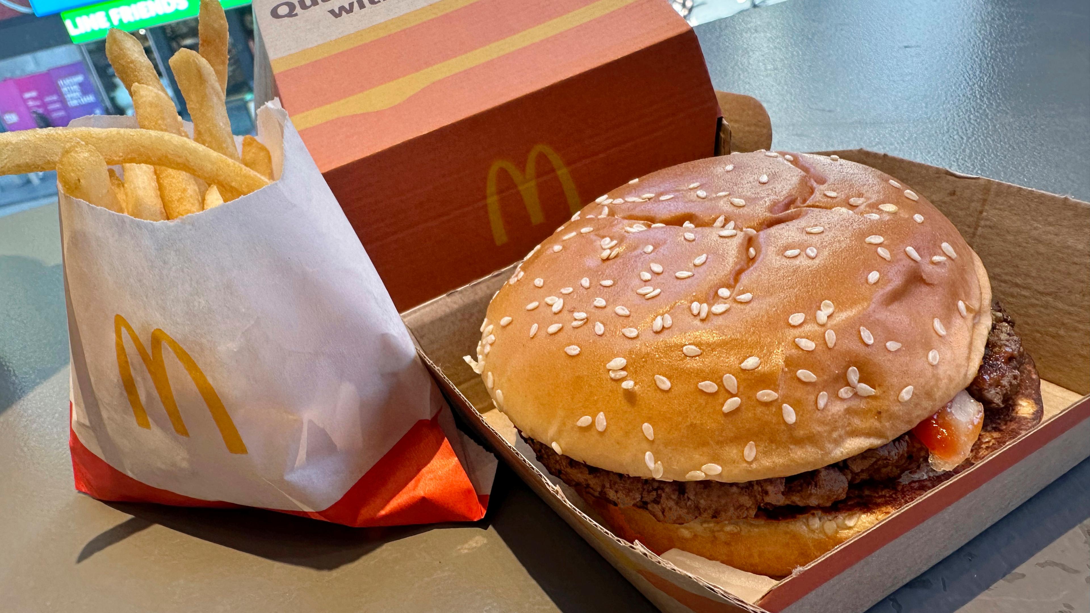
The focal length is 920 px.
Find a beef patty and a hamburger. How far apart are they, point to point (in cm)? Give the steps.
Beef patty: at (815, 481), depth: about 17.7 cm
Hamburger: at (754, 356), depth: about 17.4 cm
Difference in the image plane: about 2.7 cm
Depth difference = 17.7 - 17.4 = 0.3 cm
Straight-line distance = sqrt(difference in the image plane^2 + depth difference^2) = sqrt(2.7^2 + 0.3^2) = 2.7 cm
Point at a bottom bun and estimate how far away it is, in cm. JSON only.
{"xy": [815, 525], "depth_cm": 18.0}
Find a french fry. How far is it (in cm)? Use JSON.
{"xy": [168, 178], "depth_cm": 19.7}
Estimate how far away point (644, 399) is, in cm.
17.8
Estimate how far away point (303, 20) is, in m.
0.261
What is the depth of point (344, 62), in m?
0.251
